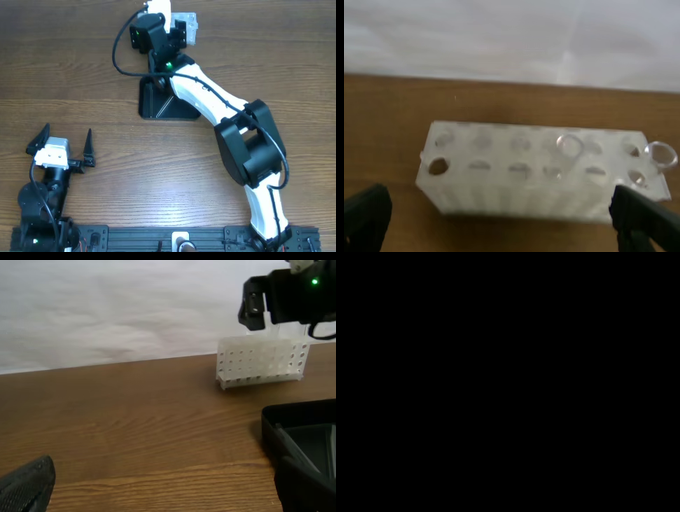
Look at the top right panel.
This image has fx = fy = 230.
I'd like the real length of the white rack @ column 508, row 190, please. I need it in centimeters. 18.6
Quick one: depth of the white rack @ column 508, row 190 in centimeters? 18.7
